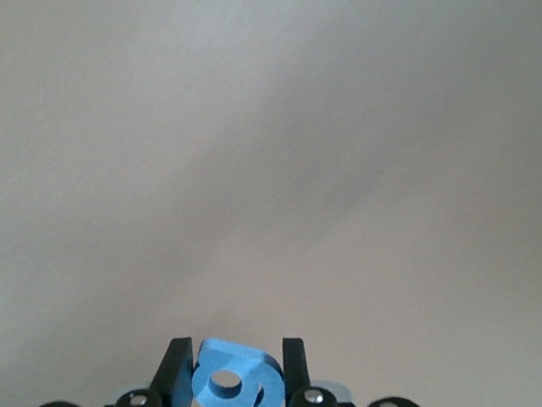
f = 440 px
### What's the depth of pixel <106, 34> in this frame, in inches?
8.5 inches

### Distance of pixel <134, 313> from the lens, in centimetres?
24.0 centimetres

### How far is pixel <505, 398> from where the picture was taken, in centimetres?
31.6 centimetres

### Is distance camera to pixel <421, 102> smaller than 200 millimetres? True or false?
False

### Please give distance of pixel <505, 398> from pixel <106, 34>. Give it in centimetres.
35.2 centimetres

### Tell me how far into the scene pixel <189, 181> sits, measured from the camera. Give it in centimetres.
23.7 centimetres

